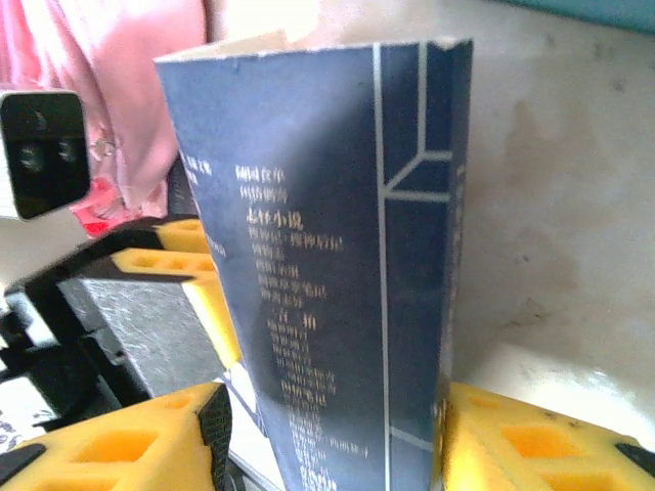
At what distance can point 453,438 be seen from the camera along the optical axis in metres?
0.078

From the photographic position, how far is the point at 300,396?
0.332 feet

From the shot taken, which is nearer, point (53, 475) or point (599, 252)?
point (53, 475)

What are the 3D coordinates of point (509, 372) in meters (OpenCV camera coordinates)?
(0.050, 0.034, 0.111)

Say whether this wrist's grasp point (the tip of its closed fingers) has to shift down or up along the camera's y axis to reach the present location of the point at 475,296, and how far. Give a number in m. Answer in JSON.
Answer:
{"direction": "up", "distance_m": 0.022}

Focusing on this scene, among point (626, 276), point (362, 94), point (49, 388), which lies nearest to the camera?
point (362, 94)

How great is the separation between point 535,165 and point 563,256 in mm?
22

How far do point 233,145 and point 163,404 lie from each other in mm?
52

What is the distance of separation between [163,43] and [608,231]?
0.198 m

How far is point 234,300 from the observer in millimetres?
91

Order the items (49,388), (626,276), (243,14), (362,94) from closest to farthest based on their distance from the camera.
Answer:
(362,94) → (626,276) → (49,388) → (243,14)

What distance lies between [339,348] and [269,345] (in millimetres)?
20

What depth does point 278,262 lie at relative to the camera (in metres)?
0.082

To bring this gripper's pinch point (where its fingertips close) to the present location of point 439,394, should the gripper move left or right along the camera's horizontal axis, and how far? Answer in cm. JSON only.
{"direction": "right", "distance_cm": 2.1}

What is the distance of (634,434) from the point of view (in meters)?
0.088

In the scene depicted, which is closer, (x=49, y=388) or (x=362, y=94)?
(x=362, y=94)

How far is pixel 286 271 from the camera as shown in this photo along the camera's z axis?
8.2 cm

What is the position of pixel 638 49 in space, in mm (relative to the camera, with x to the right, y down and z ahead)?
(55, -36, 71)

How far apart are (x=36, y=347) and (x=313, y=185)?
12.8 cm

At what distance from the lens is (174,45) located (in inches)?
7.58

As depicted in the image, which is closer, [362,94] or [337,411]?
[362,94]

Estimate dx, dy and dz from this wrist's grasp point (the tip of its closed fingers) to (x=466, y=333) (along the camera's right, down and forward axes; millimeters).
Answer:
(41, -10, 27)

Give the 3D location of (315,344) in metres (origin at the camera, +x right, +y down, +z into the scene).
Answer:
(-0.003, 0.021, 0.089)

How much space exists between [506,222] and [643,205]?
0.095 feet

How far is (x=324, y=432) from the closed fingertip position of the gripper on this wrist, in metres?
0.014

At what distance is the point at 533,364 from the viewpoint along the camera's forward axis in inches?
4.10

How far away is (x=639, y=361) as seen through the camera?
84 millimetres
